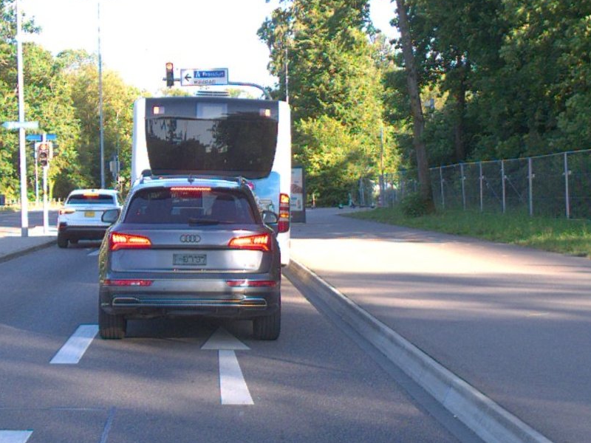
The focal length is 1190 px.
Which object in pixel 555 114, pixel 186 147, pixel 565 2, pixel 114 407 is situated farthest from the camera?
pixel 555 114

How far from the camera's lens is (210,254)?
38.2 feet

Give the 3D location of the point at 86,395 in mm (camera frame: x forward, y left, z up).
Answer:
(8876, 1562, -1242)

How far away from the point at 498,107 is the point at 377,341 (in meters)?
33.9

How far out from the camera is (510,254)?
22.4m

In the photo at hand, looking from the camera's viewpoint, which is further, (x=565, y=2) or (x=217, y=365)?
(x=565, y=2)

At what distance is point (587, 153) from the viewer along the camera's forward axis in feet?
121

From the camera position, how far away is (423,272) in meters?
18.9

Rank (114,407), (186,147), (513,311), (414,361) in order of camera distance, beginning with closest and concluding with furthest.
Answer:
(114,407) → (414,361) → (513,311) → (186,147)

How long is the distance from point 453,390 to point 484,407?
0.84 meters

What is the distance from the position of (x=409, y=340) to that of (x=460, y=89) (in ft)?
142

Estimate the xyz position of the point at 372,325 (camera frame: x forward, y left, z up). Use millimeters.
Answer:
(12897, -823, -1063)

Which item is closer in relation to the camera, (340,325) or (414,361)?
(414,361)

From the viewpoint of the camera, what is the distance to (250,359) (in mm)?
10933

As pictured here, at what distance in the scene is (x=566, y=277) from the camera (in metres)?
17.0

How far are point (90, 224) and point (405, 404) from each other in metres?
23.8

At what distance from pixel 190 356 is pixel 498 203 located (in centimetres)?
3206

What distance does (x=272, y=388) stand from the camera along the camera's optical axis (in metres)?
9.26

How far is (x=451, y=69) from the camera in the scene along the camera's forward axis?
175 feet

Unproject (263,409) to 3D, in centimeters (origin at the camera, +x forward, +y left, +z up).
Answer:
(847, 23, -127)

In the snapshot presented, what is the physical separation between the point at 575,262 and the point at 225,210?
9563mm

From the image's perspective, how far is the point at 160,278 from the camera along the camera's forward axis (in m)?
11.5

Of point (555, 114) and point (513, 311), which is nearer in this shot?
point (513, 311)
